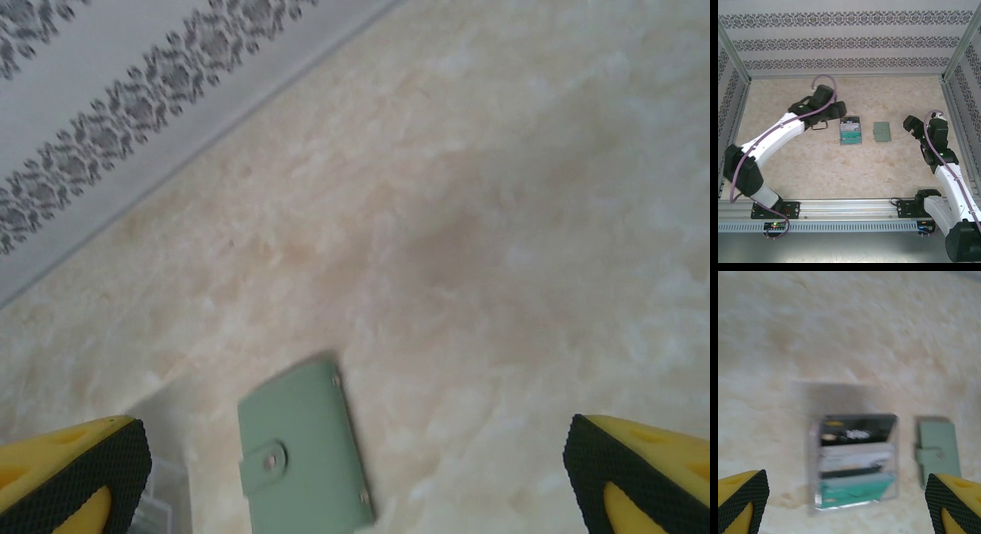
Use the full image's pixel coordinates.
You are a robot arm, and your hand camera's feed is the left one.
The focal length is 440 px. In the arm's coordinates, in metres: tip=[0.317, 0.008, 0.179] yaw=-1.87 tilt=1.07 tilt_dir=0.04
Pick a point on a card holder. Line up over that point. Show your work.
Card holder: pixel (302, 451)
Spot straight below the gripper: (524, 485)
Error right in the image ~ -0.125 m
Error up in the image ~ 0.022 m
Image right, in the arm's axes = (cos(yaw), sin(yaw)) = (cos(-1.87), sin(-1.87)) = (-0.295, -0.956)
Image up, in the arm's axes = (-sin(yaw), cos(yaw)) = (0.956, -0.295)
Move = error right * image right + error up * image up = -0.125 * (-0.295, -0.956) + 0.022 * (0.956, -0.295) = (0.058, 0.113) m
New position = tip + move = (0.317, 0.008) + (0.058, 0.113) = (0.375, 0.121) m
Distance to move = sqrt(0.058**2 + 0.113**2) = 0.127 m
Lined up already (within 0.02 m)? 0.127 >= 0.02, so no
